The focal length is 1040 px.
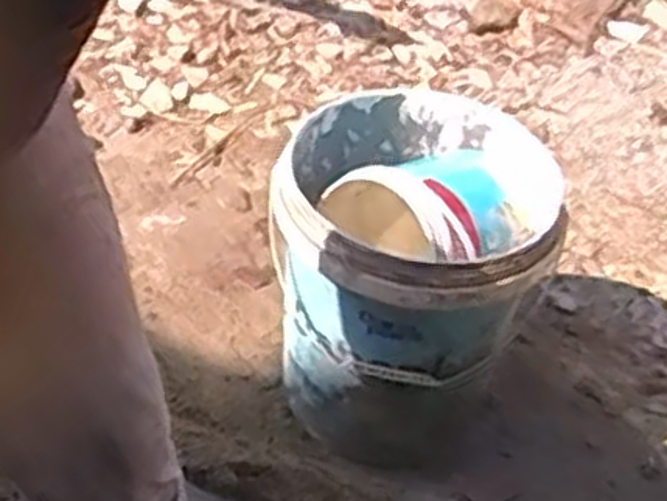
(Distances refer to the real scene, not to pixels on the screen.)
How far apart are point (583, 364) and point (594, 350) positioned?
0.111 feet

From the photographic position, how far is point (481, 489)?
1.295 m

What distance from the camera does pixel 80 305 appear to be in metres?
0.645

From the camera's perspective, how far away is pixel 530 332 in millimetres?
1466

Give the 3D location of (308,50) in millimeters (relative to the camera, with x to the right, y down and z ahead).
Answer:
(-44, -350, 1845)

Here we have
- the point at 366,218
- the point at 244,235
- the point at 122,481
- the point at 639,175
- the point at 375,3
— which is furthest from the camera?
the point at 375,3

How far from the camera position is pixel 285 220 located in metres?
1.107

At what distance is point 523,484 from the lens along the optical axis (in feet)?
4.280

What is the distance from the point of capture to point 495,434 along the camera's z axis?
1.346 meters

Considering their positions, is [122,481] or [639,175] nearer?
[122,481]

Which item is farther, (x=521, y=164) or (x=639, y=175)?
(x=639, y=175)

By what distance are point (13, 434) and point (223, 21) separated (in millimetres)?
1339

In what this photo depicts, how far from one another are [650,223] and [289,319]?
28.16 inches

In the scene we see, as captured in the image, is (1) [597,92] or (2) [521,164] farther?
(1) [597,92]

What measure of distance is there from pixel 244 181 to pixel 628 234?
59.5 cm

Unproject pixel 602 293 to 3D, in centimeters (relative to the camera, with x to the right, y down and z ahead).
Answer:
(38.4, 6.2, 152.4)

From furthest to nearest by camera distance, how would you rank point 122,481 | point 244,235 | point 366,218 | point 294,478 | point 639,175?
point 639,175, point 244,235, point 366,218, point 294,478, point 122,481

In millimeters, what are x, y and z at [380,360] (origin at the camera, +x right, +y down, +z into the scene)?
(50, 119, 1135)

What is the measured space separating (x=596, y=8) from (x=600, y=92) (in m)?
0.220

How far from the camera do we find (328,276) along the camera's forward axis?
107.4 centimetres

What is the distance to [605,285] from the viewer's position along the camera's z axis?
1.533 metres

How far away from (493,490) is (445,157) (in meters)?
0.413

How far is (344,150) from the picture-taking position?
1.268 metres
